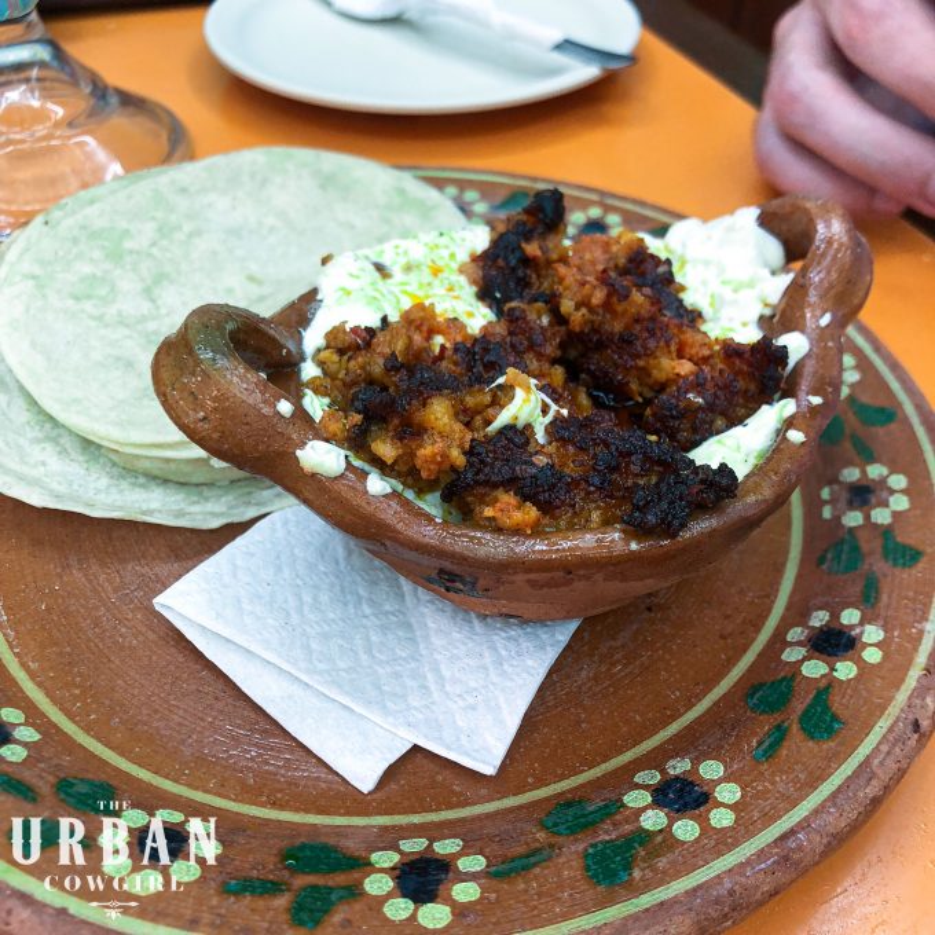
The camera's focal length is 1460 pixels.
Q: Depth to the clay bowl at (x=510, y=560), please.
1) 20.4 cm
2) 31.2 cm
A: 2) 31.2 cm
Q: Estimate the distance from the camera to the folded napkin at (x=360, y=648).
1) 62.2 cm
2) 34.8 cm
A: 2) 34.8 cm
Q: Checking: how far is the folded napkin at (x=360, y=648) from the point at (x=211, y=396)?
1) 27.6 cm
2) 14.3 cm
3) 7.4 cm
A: 3) 7.4 cm
